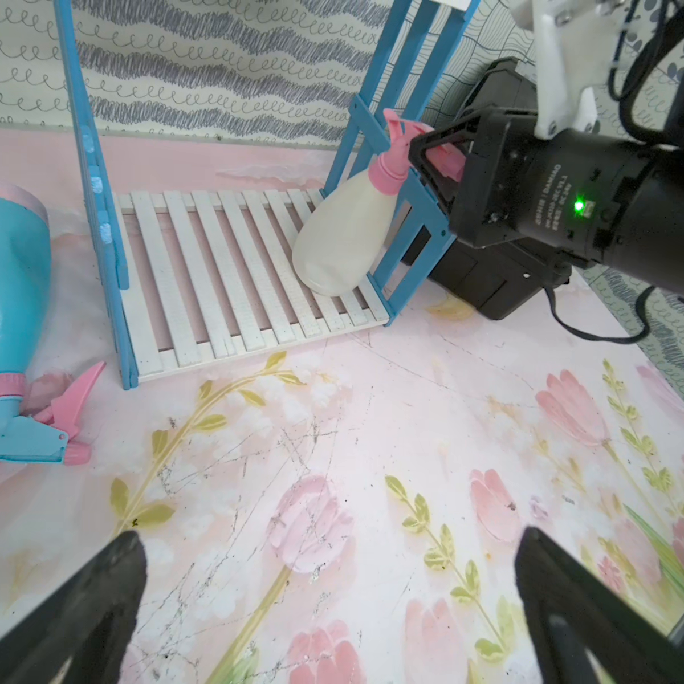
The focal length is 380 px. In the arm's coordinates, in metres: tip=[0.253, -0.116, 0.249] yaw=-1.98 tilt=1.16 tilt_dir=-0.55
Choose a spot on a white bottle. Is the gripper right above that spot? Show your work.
White bottle: at (343, 237)
Where the gripper would land: (231, 619)
Offset right in the image ≈ 0.052 m
Offset up in the image ≈ 0.281 m
Image right, in the arm's axes = (cos(yaw), sin(yaw)) = (cos(-1.98), sin(-1.98)) = (-0.398, -0.917)
Image up, in the arm's axes = (-sin(yaw), cos(yaw)) = (0.917, -0.398)
Move = offset right * image right + offset up * image up = 0.052 * (-0.398, -0.917) + 0.281 * (0.917, -0.398) = (0.237, -0.160) m
Goal = tip + move = (0.253, -0.116) + (0.237, -0.160) = (0.490, -0.276) m
Length of the move = sqrt(0.237^2 + (-0.160)^2) = 0.286 m
Lined up (within 0.02 m)? 0.286 >= 0.02, so no
